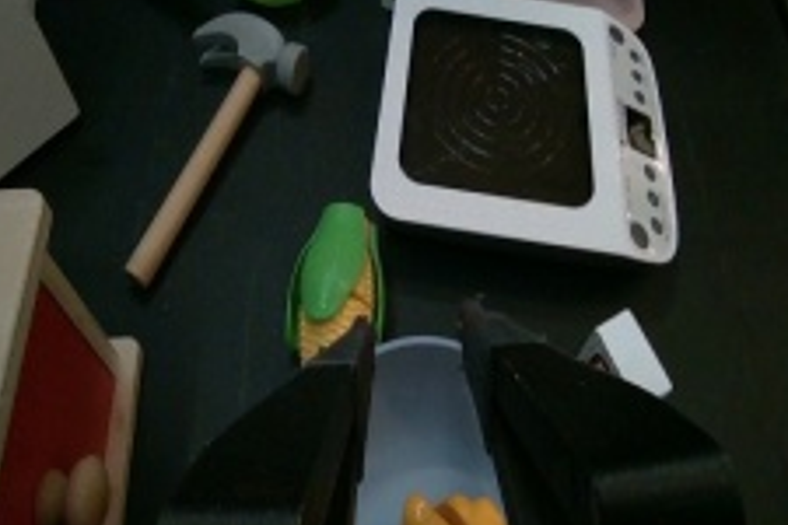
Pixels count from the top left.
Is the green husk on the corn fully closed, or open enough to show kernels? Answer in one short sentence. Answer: The husk is open enough to show kernels.
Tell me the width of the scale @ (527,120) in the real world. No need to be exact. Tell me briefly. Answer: The scale @ (527,120): about 16 centimeters.
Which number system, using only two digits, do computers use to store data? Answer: Binary (base two)
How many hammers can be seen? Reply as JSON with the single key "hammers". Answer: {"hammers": 1}
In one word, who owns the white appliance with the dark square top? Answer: Unknown
